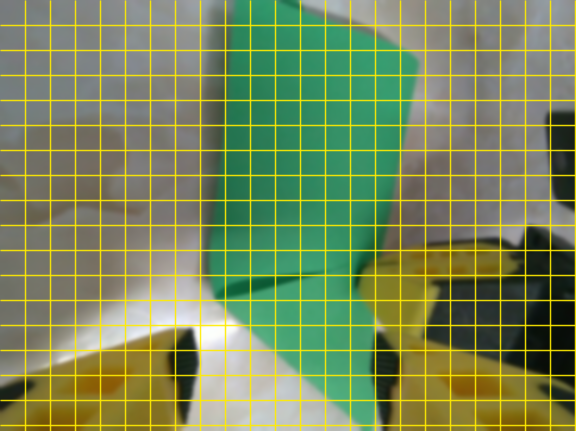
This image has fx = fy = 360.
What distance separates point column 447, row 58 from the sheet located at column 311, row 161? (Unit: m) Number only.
0.111
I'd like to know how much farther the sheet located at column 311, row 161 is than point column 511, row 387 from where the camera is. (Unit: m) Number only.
0.078
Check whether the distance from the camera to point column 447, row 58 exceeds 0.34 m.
no
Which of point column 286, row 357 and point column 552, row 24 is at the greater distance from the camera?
point column 552, row 24
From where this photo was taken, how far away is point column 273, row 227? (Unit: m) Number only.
0.136
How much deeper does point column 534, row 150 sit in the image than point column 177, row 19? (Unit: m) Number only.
0.171
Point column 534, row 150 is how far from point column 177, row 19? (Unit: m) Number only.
0.288
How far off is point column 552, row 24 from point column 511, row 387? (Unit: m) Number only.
0.306
